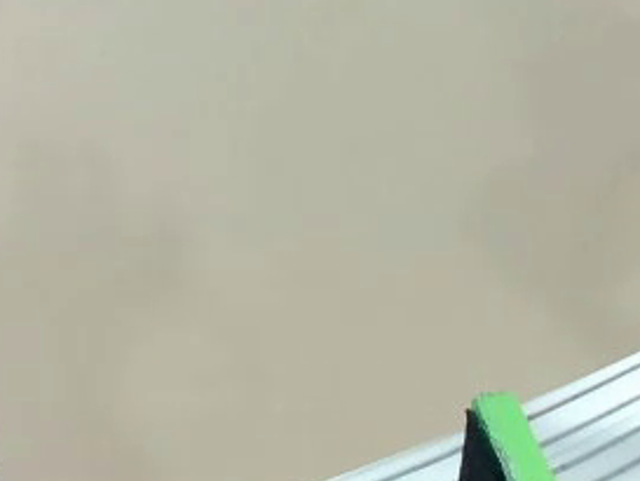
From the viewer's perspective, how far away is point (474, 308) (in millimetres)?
699

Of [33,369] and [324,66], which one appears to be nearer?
[33,369]

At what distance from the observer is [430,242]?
0.71 metres

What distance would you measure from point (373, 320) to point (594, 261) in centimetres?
20.9

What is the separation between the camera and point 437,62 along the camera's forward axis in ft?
2.50

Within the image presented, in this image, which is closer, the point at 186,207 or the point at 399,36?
the point at 186,207

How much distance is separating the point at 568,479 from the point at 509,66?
40.6 centimetres

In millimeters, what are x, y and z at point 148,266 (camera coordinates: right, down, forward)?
(-136, 21, 669)

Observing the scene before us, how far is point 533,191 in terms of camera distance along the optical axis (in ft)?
2.42

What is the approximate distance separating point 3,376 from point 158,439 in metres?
0.13

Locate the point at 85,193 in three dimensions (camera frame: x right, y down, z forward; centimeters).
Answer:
(-19.2, -3.8, 67.8)

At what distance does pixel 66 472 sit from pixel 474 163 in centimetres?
42.7

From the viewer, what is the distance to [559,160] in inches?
29.58

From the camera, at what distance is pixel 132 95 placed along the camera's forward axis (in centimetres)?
70.9

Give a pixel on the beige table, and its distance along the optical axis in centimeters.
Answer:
(369,132), 73.1 centimeters

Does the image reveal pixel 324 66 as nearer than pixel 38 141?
No

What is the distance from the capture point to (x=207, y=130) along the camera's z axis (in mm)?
709

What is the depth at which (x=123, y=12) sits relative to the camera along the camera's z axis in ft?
2.40
